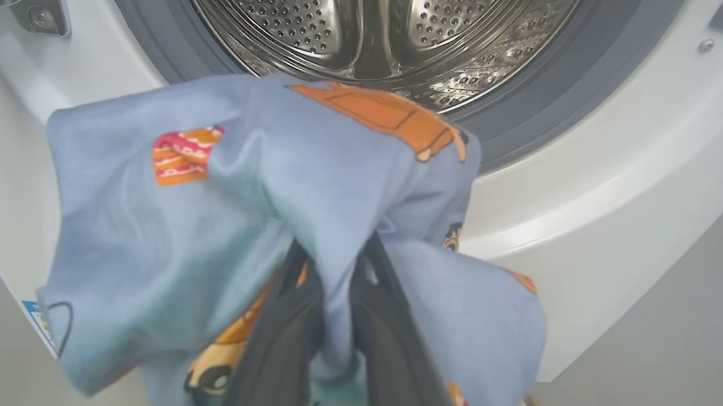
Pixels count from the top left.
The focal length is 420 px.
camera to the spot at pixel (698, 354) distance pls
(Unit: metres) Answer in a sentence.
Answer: From where the picture was taken, the spot at pixel (698, 354) is about 0.63 metres away.
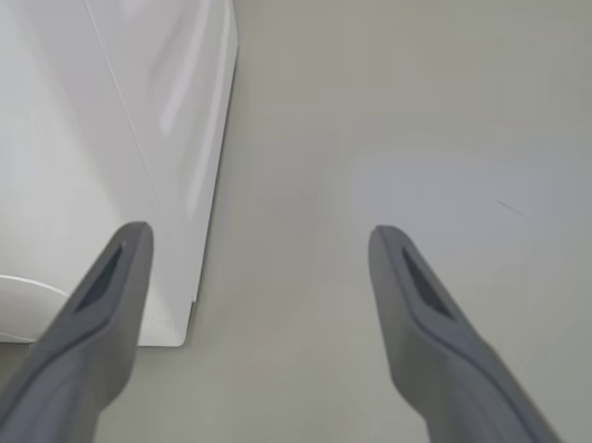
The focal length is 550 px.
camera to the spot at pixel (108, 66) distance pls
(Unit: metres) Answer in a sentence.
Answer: From where the picture was taken, the spot at pixel (108, 66) is about 0.27 metres away.
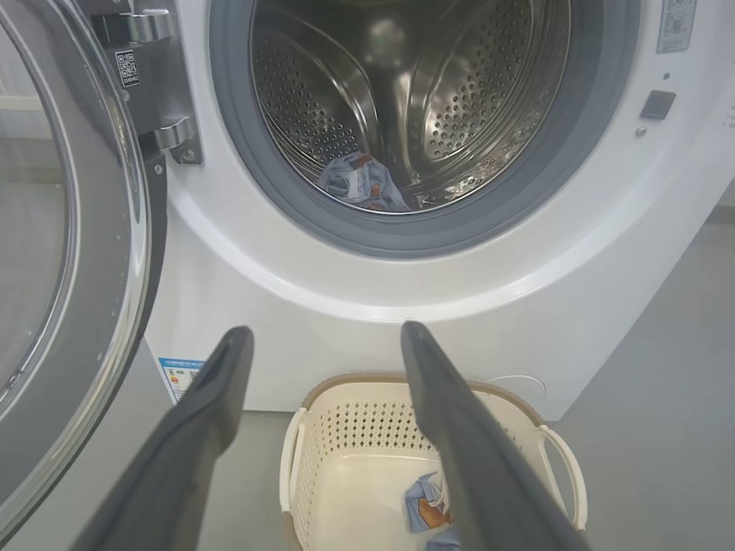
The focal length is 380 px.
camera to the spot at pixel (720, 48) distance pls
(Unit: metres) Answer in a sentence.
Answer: From where the picture was taken, the spot at pixel (720, 48) is about 0.28 metres away.
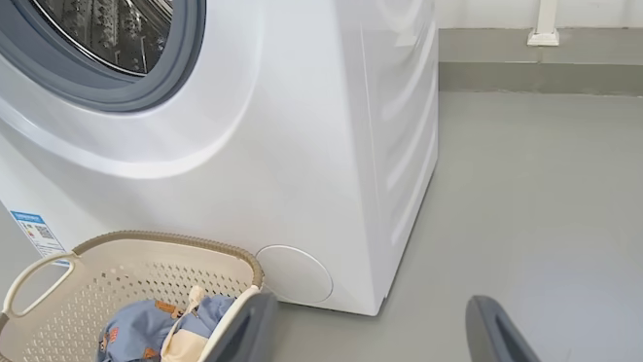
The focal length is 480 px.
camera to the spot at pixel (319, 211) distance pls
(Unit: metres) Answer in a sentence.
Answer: From where the picture was taken, the spot at pixel (319, 211) is about 0.53 metres away.
